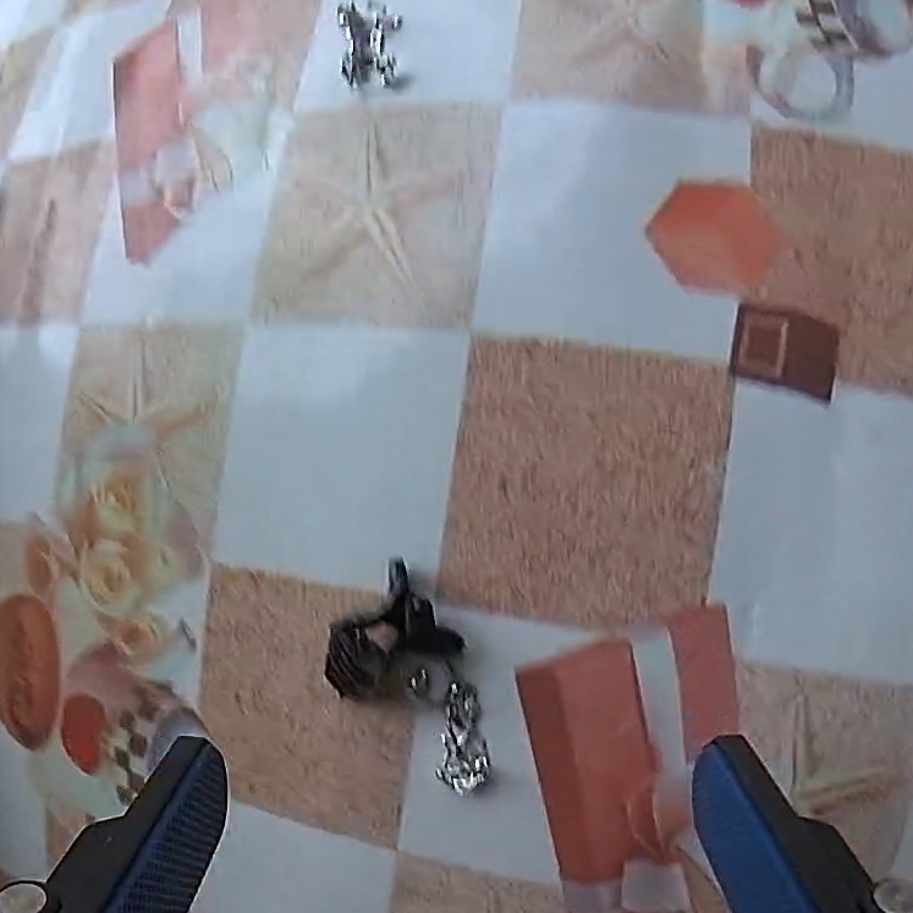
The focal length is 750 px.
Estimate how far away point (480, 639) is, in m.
0.181
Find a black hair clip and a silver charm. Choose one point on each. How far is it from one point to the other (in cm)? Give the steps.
Black hair clip: pixel (364, 644), depth ≈ 17.9 cm
Silver charm: pixel (364, 21), depth ≈ 18.3 cm
Offset in the image plane ≈ 18.2 cm
Depth offset = 18.3 - 17.9 = 0.4 cm
Total distance = √(offset in the image plane² + depth offset²) = √(18.2² + 0.4²) = 18.2 cm
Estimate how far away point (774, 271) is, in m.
0.160
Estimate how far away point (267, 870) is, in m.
0.198
